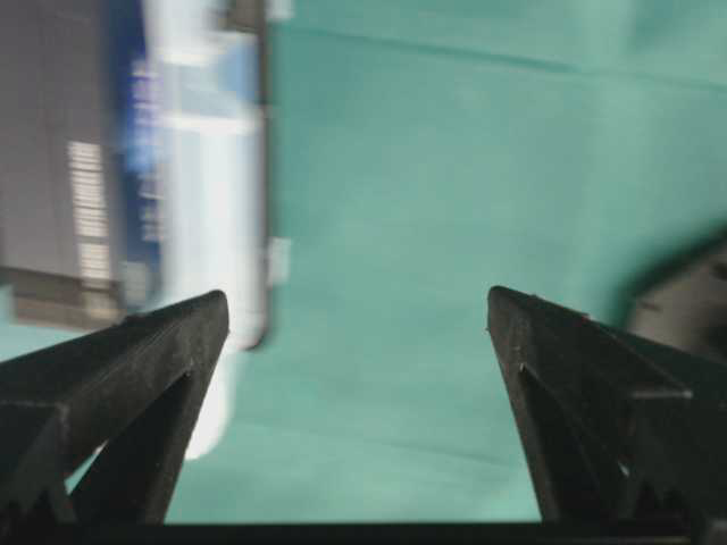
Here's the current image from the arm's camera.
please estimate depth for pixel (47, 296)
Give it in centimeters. 31.8 centimetres
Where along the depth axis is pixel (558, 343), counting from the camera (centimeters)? 11.7 centimetres
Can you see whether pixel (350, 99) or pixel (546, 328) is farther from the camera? pixel (350, 99)
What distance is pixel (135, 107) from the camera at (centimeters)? 29.6 centimetres
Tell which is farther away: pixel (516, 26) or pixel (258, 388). pixel (258, 388)
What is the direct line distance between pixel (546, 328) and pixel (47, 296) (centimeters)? 25.4 centimetres
